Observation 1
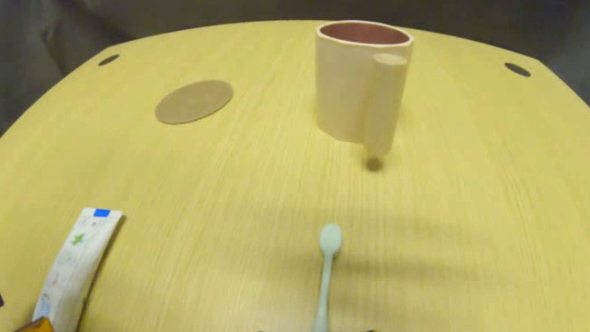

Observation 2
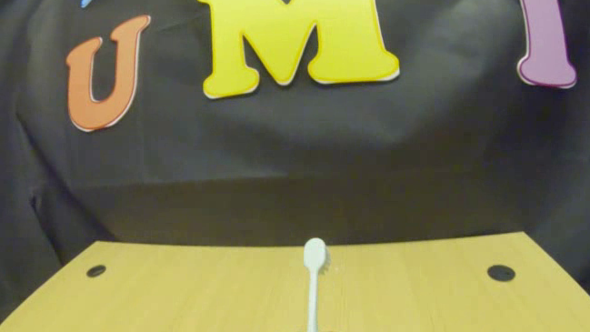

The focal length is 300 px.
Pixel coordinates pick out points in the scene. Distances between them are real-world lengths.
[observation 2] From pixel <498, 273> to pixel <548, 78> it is 42.3 cm.
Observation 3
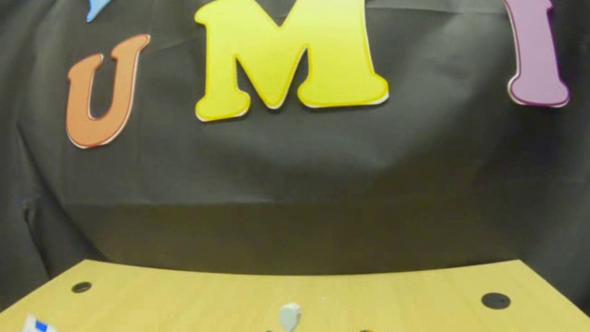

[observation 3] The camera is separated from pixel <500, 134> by 42.1 cm.
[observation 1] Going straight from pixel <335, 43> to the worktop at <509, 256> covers 21.7 cm.
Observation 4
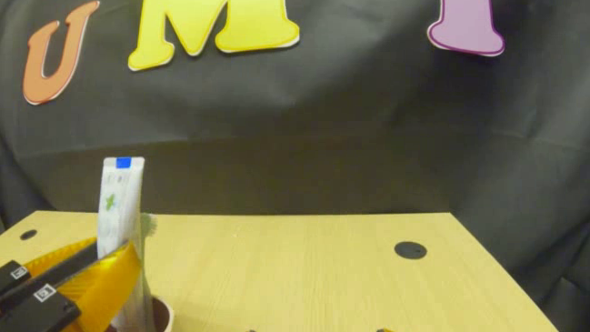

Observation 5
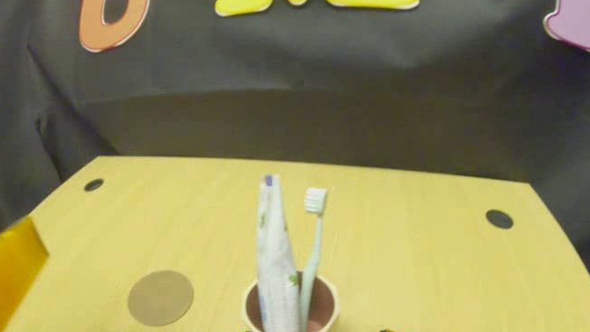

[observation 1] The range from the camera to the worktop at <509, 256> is 16.1 cm.
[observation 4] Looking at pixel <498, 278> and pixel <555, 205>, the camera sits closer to pixel <498, 278>.
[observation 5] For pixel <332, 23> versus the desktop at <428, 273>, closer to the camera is the desktop at <428, 273>.
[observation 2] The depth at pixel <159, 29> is 51.9 cm.
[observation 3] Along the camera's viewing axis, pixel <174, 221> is 56.2 cm out.
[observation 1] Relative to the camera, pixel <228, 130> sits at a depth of 27.9 cm.
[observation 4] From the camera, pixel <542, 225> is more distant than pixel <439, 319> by 21.5 cm.
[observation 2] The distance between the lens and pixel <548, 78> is 36.2 cm.
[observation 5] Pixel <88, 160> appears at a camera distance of 73.7 cm.
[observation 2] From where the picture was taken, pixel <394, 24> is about 42.6 cm away.
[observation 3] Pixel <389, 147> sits 46.8 cm from the camera.
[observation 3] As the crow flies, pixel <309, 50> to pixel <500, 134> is 37.1 cm.
